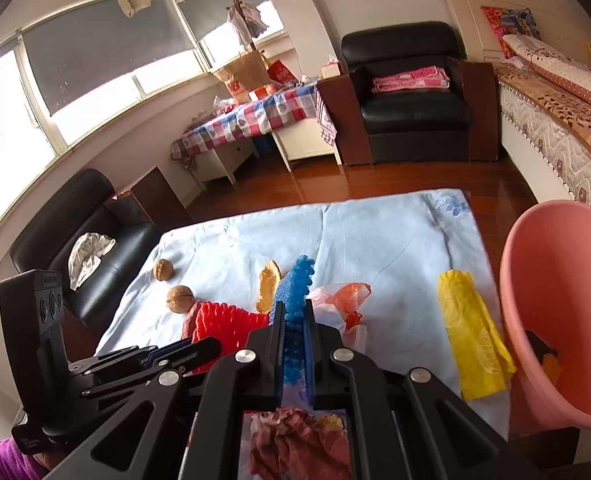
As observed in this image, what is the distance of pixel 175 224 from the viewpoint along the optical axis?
3.516ft

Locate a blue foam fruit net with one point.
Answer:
[298, 285]

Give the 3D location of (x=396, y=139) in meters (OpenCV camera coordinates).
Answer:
(0.517, -0.516, 1.124)

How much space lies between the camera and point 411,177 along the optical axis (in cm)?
112.1

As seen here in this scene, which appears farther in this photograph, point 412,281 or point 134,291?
point 134,291

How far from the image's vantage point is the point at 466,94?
0.80 metres

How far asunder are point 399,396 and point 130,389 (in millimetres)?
136

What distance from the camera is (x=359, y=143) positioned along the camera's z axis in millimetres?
1239

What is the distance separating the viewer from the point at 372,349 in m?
0.18

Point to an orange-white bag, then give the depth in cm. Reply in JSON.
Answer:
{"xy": [340, 299], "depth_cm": 18.9}

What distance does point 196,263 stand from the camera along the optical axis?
0.35m

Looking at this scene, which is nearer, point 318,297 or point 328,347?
point 328,347

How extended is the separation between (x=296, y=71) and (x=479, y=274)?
6.767 ft

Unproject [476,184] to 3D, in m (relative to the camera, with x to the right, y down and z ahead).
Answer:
(0.840, -0.263, 0.909)

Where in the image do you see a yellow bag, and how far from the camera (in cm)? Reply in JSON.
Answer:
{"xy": [469, 335], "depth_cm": 12.0}

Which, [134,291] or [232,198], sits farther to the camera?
[232,198]

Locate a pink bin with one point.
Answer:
(562, 295)

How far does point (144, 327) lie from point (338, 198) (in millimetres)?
1082

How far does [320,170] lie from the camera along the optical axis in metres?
1.50

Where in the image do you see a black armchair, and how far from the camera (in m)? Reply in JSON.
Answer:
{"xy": [86, 231], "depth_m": 0.990}

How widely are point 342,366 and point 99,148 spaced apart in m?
1.88

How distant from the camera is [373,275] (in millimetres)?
228
